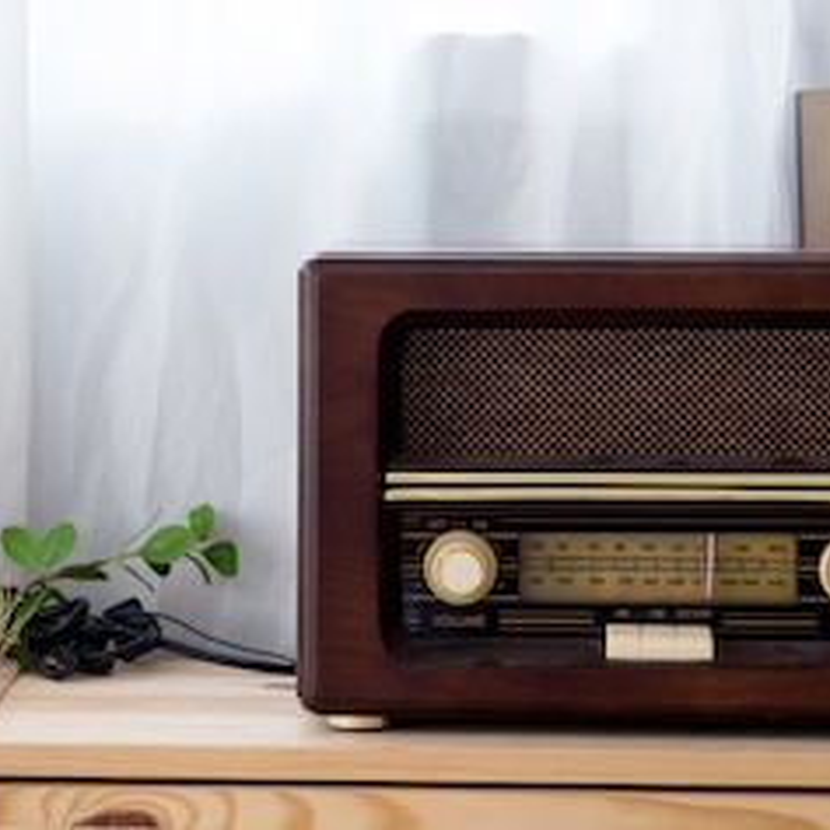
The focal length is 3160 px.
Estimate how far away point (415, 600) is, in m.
1.392
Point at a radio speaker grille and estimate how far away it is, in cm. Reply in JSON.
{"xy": [656, 390], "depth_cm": 139.5}
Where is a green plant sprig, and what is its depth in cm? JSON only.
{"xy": [61, 569], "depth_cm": 159.1}
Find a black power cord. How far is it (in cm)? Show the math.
Position in the image: (124, 639)
Edge pixels: (22, 632), (292, 660)
Apparent size = √((292 - 22)² + (660 - 632)²) = 271 px
Actual size ≈ 13.0 cm
Depth = focal length · actual size / apparent size = 3160 · 13.0 / 271 = 151.6 cm
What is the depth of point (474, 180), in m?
1.615
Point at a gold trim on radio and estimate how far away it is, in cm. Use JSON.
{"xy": [646, 485], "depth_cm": 138.2}
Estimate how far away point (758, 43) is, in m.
1.606
